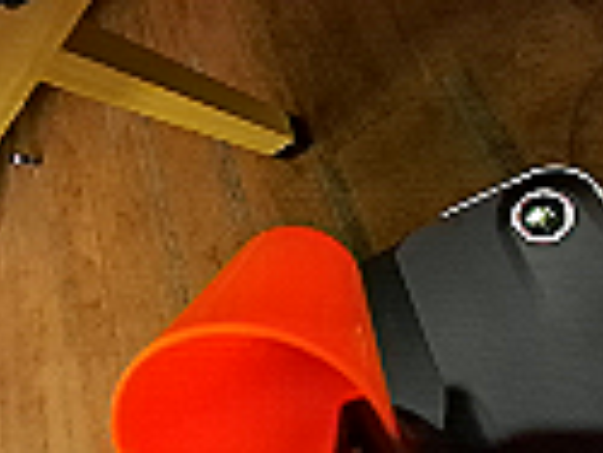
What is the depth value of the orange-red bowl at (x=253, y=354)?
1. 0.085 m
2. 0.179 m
2
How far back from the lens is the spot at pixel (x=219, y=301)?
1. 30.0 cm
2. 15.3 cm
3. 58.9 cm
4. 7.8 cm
2
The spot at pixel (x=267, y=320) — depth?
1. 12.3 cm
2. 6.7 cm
1
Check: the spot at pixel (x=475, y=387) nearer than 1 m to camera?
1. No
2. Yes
2
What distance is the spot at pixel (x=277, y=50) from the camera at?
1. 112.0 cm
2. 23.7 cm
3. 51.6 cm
1
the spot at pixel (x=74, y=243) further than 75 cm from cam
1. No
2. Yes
2
